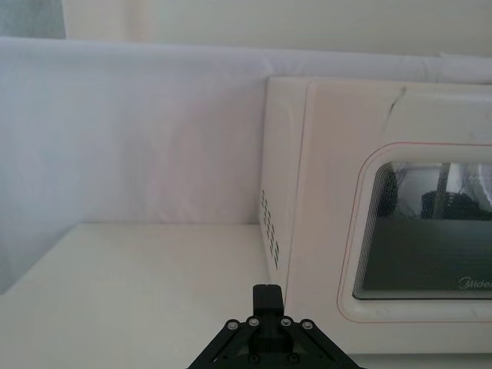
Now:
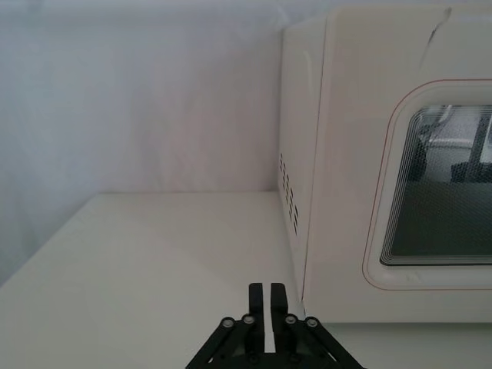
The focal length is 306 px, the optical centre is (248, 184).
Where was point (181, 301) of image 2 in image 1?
[164, 333]
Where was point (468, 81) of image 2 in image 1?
[422, 143]
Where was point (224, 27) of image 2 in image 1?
[215, 73]
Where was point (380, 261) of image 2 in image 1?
[353, 295]
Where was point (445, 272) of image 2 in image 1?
[410, 306]
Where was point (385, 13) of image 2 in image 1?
[355, 87]
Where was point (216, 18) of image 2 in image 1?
[207, 65]
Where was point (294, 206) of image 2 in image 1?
[275, 241]
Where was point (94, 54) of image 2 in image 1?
[89, 90]
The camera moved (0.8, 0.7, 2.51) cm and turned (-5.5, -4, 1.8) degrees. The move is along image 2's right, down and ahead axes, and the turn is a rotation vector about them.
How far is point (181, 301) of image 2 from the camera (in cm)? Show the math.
Match in image 1: (164, 333)
Lens distortion: small
Corrected for the turn = (164, 333) rotated by (5.5, 4, -1.8) degrees = (193, 298)
Shift in x = 193 - 181 = 12 px
Pixels from centre = 193 - 248 = -55 px
Depth = (focal length × move right - pixels from centre × move ahead) / shift = (306 × 0.8 - (-55) × 2.51) / 12 = (244.8 - (-138.05)) / 12 = 382.85 / 12 = 31.9 cm
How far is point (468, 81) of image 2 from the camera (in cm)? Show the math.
Match in image 1: (422, 143)
Lens distortion: small
Corrected for the turn = (422, 143) rotated by (5.5, 4, -1.8) degrees = (453, 104)
Shift in y = 104 - 81 = 23 px
Pixels from centre = 104 - 184 = -80 px
Depth = (focal length × move down - pixels from centre × move ahead) / shift = (306 × 0.7 - (-80) × 2.51) / 23 = (214.2 - (-200.8)) / 23 = 415 / 23 = 18.0 cm
